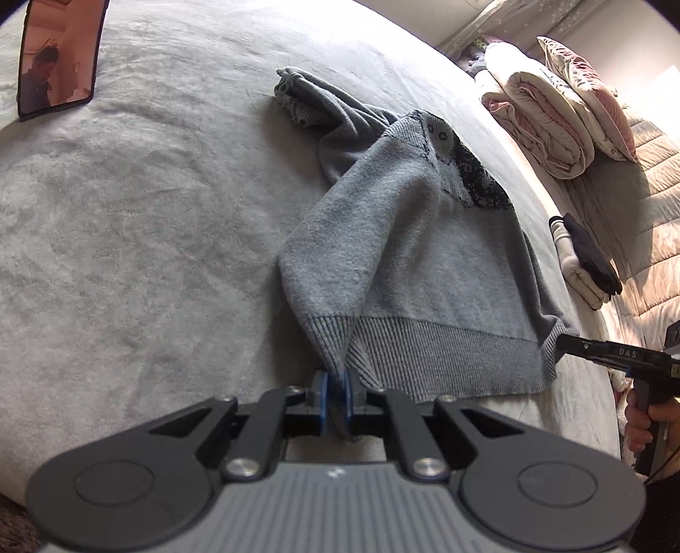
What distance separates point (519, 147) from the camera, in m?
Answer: Maybe 0.843 m.
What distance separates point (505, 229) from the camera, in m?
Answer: Maybe 0.358 m.
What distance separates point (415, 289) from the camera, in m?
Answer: Maybe 0.238 m.
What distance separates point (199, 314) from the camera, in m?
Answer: Maybe 0.158 m.
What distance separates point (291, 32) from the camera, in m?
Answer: Maybe 0.390 m.
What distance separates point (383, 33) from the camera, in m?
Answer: Maybe 0.717 m.
